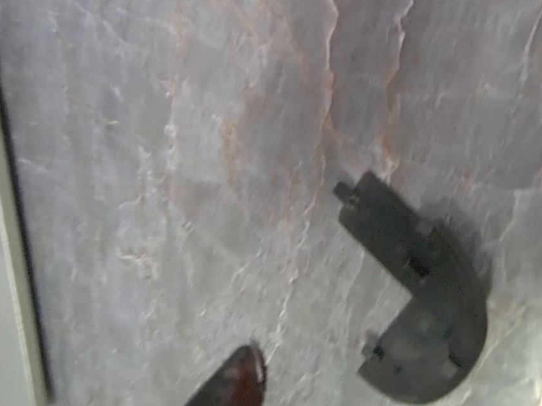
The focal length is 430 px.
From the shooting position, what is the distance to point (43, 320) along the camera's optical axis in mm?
268

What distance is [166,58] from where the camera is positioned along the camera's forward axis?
15.7cm

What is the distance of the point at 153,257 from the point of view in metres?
0.195

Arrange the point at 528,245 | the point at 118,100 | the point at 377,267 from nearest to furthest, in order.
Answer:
1. the point at 528,245
2. the point at 377,267
3. the point at 118,100

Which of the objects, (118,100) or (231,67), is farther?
(118,100)

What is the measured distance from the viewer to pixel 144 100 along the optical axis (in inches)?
6.69

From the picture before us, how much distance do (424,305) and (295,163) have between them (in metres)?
0.055

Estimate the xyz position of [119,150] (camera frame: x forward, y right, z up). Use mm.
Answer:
(187, -54, 20)

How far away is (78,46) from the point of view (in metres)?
0.184

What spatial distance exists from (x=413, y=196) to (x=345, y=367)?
64 millimetres

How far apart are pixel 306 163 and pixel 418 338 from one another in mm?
58

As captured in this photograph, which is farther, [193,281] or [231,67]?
[193,281]

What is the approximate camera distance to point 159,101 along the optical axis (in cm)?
16.6

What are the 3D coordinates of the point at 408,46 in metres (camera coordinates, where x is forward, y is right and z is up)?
(0.101, 0.034, 0.037)

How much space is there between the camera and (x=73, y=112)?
19.7cm

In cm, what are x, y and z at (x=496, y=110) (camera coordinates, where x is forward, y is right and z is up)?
(9.2, 5.3, 2.0)

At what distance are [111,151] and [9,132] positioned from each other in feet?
0.224

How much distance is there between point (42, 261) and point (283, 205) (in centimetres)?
15.0

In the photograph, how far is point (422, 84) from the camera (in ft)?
0.334

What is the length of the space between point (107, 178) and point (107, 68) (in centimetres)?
4.2

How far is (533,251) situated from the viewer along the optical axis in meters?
0.097

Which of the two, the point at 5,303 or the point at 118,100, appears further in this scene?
the point at 5,303

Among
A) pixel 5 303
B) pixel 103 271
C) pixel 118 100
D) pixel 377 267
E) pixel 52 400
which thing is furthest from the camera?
pixel 52 400
